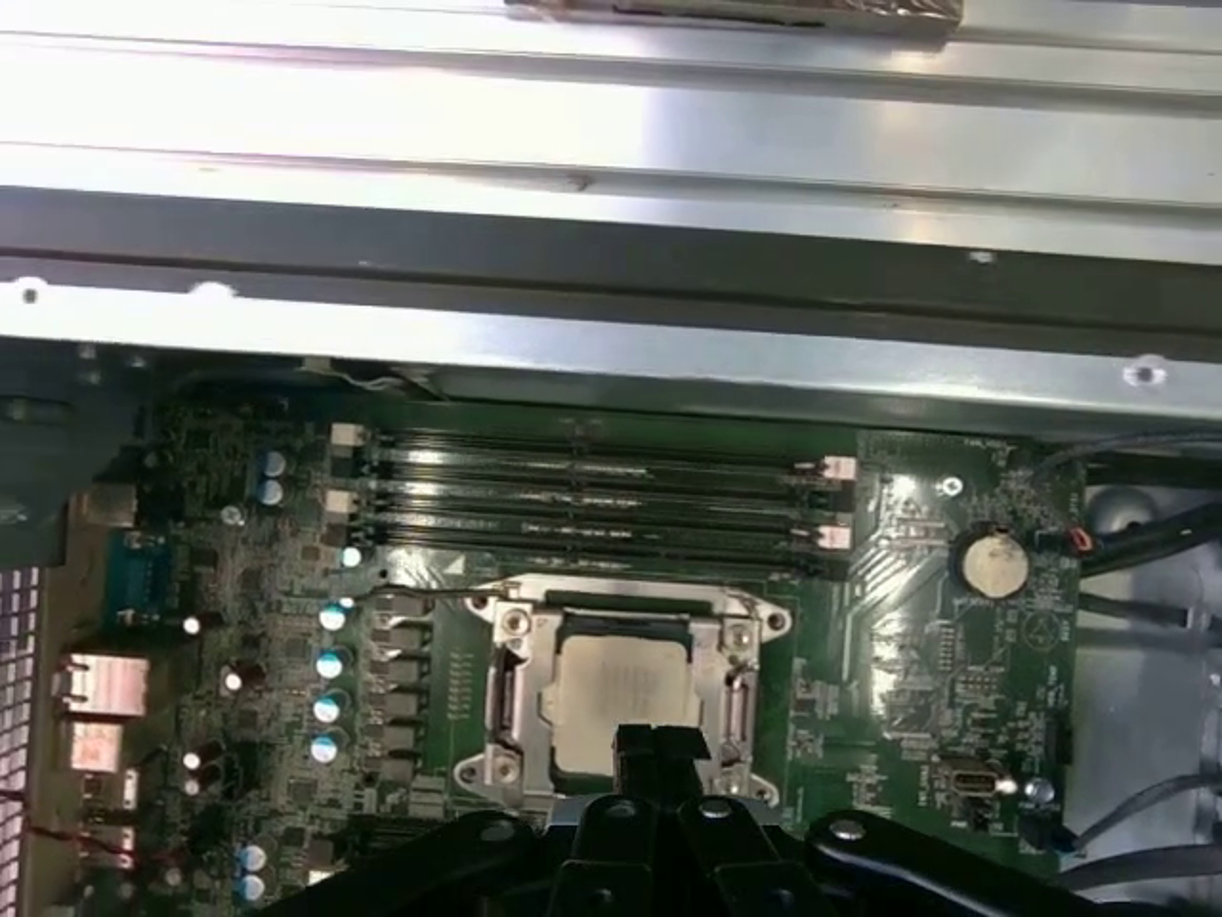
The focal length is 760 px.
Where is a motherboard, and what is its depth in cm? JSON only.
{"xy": [401, 610], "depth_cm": 24.1}
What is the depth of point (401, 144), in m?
0.273
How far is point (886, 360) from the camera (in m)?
0.094
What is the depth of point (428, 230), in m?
0.094
